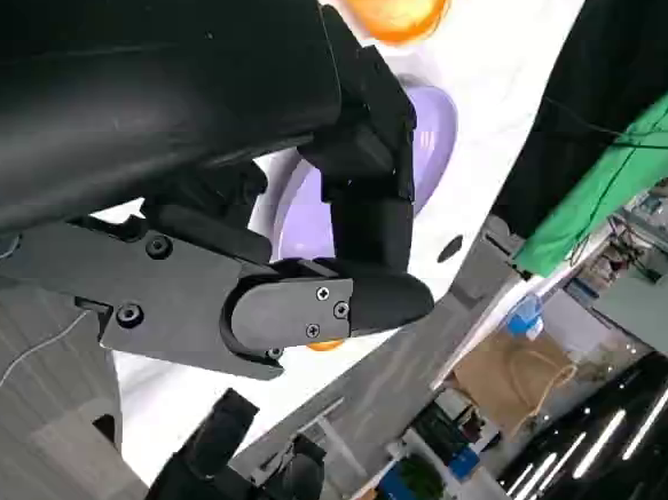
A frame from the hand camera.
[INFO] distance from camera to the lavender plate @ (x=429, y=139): 39.4 cm
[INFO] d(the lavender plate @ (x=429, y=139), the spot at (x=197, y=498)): 32.2 cm
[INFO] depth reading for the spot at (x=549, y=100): 70.3 cm
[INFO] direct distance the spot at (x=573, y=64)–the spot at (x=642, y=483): 431.3 cm
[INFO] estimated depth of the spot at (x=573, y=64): 64.8 cm
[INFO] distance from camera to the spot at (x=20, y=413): 130.4 cm
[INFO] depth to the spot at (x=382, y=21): 24.8 cm
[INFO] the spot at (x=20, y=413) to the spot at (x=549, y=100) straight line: 154.6 cm
